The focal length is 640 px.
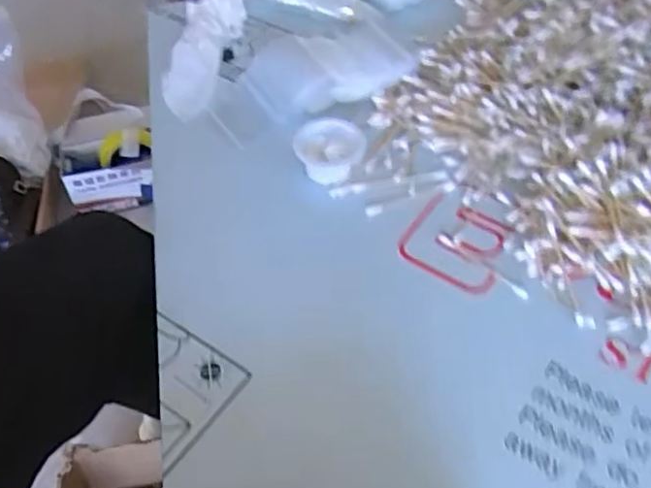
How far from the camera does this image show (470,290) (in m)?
0.452

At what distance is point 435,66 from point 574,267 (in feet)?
0.745

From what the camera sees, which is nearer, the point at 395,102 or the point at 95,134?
the point at 395,102

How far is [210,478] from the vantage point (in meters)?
0.366

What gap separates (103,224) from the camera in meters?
0.493

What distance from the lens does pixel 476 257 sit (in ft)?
1.526

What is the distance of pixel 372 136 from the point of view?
556 mm

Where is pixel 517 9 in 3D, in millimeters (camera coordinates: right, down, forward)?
(162, -199, 582)

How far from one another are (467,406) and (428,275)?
10.0 centimetres

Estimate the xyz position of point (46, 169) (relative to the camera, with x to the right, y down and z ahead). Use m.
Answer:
(-0.467, -0.125, 1.045)

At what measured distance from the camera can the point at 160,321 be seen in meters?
0.427

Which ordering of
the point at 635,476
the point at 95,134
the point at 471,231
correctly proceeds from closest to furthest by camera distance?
the point at 635,476, the point at 471,231, the point at 95,134

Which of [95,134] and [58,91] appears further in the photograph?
[58,91]

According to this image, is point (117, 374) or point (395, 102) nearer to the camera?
point (395, 102)

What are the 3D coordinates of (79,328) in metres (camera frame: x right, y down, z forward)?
(-0.233, 0.080, 0.586)

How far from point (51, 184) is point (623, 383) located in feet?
3.039

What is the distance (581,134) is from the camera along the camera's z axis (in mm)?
489

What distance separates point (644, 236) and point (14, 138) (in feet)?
3.039

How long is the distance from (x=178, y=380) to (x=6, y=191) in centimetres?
71.0

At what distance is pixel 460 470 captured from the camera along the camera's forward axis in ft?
1.239

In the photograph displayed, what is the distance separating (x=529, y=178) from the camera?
492 mm

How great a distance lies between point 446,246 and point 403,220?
1.46 inches

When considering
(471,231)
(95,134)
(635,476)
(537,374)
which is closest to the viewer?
(635,476)
